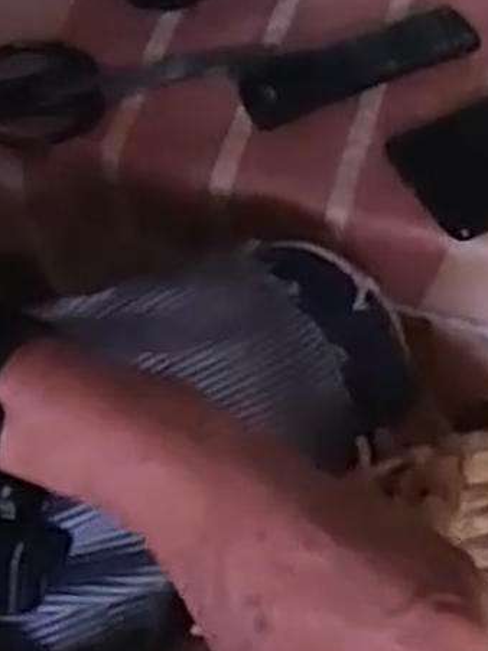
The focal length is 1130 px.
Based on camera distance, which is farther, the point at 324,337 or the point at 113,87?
the point at 113,87

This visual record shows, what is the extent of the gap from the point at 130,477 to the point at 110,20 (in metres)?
0.407

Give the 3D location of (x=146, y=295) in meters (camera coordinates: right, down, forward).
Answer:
(-0.047, -0.015, 0.543)

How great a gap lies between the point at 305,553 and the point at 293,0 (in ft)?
1.414

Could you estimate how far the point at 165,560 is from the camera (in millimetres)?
347

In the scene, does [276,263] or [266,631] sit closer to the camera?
[266,631]

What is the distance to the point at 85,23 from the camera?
67.3 centimetres

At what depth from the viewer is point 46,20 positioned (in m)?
0.672

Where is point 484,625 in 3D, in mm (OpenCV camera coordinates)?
(68, 85, 339)

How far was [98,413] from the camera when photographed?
352mm

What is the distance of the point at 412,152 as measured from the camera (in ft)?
2.136

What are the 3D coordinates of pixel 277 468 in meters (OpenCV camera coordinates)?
(0.010, 0.043, 0.352)

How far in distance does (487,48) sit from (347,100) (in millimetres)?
101

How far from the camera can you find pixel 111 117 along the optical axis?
65.9 cm

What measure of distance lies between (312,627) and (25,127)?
38.3cm

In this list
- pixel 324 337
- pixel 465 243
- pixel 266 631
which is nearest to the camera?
pixel 266 631

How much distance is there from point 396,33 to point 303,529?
39.8 cm

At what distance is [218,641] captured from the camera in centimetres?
34.5

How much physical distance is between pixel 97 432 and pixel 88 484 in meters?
0.018

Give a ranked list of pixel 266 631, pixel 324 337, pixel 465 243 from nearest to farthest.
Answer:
pixel 266 631 → pixel 324 337 → pixel 465 243

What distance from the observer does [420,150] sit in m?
0.651

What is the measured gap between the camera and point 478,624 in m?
0.339

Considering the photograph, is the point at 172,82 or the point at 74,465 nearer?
the point at 74,465
